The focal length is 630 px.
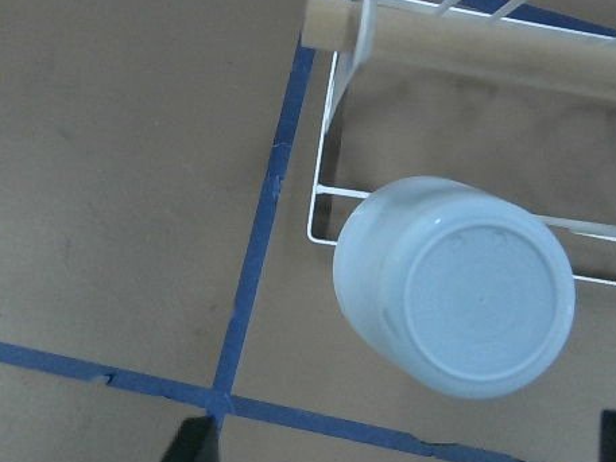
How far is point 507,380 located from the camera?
0.565ft

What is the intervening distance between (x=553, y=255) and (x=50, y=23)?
27.6 centimetres

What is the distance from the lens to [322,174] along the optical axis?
327 millimetres

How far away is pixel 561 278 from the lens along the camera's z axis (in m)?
0.17

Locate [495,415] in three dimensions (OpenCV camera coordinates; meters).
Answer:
(0.100, 0.099, 0.333)

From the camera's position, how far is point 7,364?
0.33 metres

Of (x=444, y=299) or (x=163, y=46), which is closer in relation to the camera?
(x=444, y=299)

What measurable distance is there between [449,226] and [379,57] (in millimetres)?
50

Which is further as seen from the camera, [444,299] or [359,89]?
[359,89]

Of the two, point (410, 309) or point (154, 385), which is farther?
point (154, 385)

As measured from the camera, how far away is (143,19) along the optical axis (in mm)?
325

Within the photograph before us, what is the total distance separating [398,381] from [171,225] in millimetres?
144

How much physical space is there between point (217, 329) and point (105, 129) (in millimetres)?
117

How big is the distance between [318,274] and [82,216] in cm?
12.3

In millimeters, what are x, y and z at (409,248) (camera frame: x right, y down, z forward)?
(28, 5, 173)

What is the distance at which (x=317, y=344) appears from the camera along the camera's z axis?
1.087 feet

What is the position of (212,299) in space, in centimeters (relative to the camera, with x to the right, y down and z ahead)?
(-4.9, 3.5, 33.0)

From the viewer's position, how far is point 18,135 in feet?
1.07

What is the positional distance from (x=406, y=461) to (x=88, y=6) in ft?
0.95

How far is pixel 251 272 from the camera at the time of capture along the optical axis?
33.0 centimetres

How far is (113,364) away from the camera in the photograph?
1.088ft
